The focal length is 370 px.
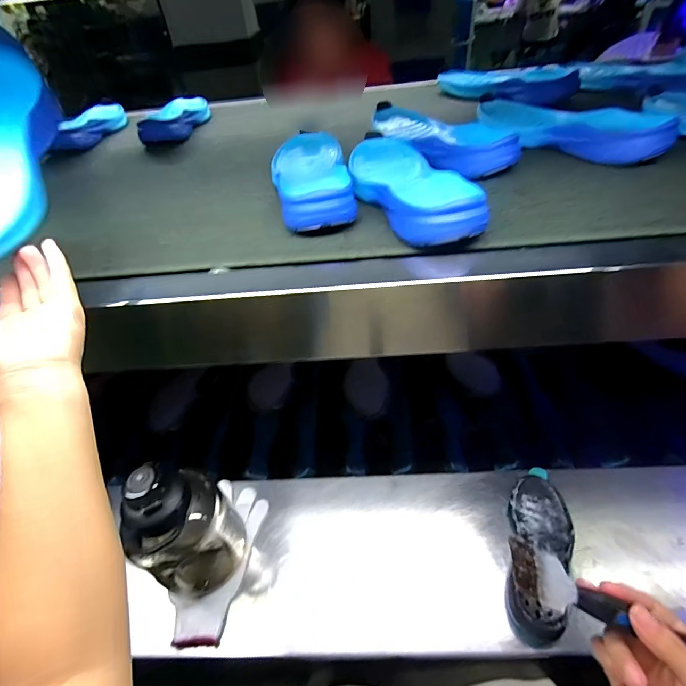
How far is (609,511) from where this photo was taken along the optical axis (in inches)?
22.30

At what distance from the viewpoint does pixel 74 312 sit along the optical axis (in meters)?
0.296

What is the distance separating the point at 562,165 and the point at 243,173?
1.501 ft

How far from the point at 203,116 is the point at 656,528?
3.673ft

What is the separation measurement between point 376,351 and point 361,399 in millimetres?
169

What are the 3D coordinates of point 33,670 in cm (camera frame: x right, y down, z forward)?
(-17.0, 18.0, 20.2)

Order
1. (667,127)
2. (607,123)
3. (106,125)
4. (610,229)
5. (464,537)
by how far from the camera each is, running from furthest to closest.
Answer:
(106,125)
(464,537)
(607,123)
(667,127)
(610,229)

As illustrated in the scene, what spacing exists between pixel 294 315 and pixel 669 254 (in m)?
0.578

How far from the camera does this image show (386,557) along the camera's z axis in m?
0.582

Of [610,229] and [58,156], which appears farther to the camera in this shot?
[58,156]

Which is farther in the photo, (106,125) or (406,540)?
(106,125)

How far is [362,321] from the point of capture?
0.813m

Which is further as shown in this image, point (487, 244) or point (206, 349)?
point (206, 349)

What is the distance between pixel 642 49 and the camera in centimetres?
115.1

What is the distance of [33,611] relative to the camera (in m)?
0.214

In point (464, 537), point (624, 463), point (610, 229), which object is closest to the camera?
point (610, 229)

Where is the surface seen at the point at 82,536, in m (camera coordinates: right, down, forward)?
(-0.168, 0.124, 0.237)

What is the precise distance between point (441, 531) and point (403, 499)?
74 mm

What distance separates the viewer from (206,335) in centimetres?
62.1

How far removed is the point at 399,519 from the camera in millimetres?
606

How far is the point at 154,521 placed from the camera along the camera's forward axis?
0.427 metres

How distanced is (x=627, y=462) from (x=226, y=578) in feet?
2.357

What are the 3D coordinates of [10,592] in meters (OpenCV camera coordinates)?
(-0.194, 0.146, 0.215)
